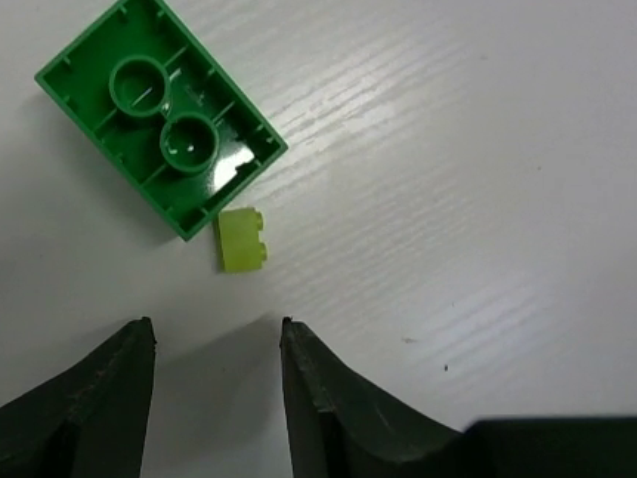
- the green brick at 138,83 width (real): 4.6 centimeters
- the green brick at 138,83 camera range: 12.7 centimeters
